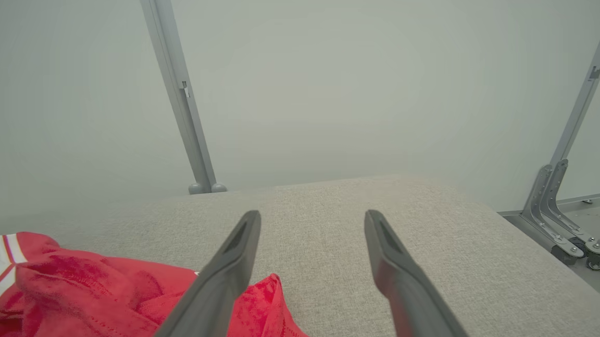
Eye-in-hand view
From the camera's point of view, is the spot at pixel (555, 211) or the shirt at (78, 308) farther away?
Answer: the spot at pixel (555, 211)
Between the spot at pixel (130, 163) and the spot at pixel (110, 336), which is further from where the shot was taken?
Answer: the spot at pixel (130, 163)
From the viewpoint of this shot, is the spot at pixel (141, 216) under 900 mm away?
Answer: yep
